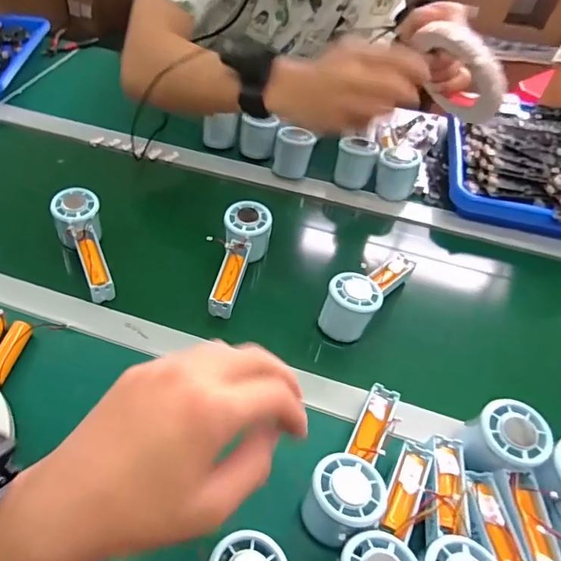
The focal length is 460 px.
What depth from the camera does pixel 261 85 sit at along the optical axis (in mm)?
540

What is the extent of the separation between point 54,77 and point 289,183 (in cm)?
55.7

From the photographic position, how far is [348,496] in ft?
1.173

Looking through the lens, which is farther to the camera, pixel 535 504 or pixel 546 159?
pixel 546 159

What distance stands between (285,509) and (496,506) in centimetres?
17.4

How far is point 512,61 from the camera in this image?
2.568m

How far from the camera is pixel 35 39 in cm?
92.1

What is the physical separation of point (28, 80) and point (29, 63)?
0.125ft

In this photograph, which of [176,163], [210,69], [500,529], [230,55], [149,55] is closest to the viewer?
[500,529]

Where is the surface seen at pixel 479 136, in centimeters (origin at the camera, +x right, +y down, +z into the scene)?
(29.6, -21.7, 78.5)

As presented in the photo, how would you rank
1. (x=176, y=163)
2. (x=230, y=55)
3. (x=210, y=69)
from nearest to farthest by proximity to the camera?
(x=230, y=55)
(x=210, y=69)
(x=176, y=163)

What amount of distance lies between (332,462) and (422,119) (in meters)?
0.697

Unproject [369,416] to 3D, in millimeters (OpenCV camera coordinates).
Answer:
(79, 129, 440)

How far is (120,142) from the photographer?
0.745 meters

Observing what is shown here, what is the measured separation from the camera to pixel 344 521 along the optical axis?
0.344 m

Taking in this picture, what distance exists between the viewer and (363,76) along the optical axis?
0.496 m

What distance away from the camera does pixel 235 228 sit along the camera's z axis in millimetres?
557

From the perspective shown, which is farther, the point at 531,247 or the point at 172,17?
the point at 531,247

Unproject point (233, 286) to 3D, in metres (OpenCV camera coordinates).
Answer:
(-0.059, 0.009, 0.534)

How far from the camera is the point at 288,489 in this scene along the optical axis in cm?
40.3

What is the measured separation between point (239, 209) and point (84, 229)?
194 mm

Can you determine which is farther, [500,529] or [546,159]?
[546,159]

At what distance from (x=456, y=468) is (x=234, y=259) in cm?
31.5
